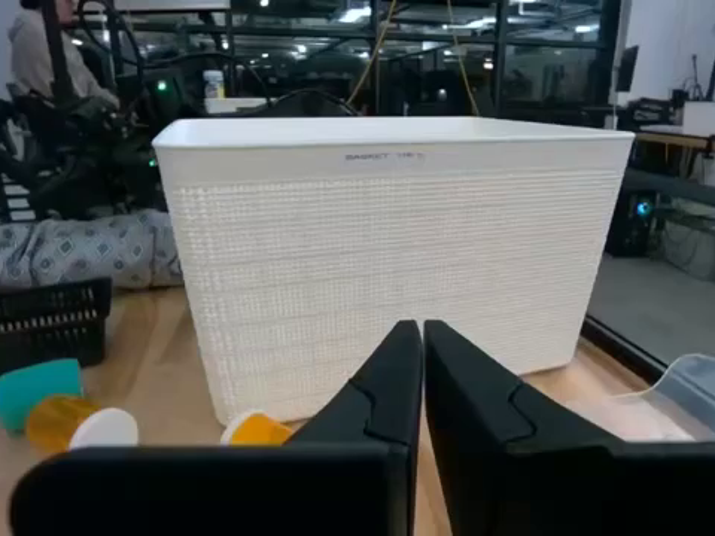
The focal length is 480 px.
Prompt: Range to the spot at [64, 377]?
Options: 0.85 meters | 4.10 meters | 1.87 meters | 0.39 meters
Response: 0.39 meters

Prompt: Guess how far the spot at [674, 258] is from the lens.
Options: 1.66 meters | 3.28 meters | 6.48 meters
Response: 3.28 meters

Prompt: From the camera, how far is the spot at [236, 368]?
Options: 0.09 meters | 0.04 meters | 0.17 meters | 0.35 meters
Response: 0.35 meters

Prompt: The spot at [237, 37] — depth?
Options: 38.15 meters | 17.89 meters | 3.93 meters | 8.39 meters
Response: 3.93 meters

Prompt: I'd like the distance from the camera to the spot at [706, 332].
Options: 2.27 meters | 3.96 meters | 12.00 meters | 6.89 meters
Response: 2.27 meters

